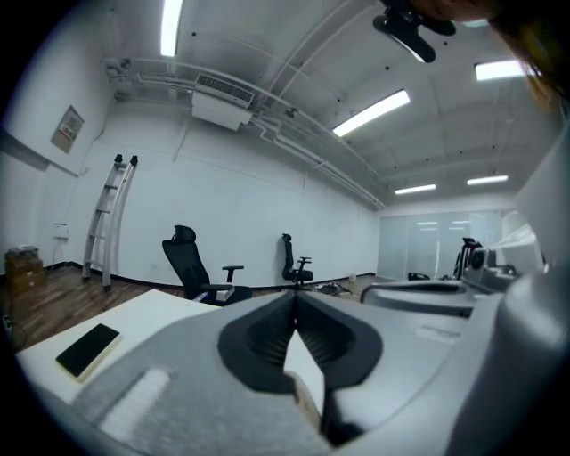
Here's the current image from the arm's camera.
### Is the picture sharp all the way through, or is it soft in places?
It looks somewhat soft and smeared overall, with strong fisheye distortion and dark corners.

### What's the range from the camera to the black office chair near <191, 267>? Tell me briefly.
Around 1.03 meters.

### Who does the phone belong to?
The photo can't tell us who owns the phone.

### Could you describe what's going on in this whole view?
This is a wide, fisheye view of a white-walled room with exposed pipes on the ceiling and a dark wood-look floor. Dark office chairs and a ladder stand near the wall, and a phone lies on a white table in the foreground. Gray gripper parts with dark jaws fill much of the lower part of the view.

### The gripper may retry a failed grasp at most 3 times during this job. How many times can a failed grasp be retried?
At most 3 times.

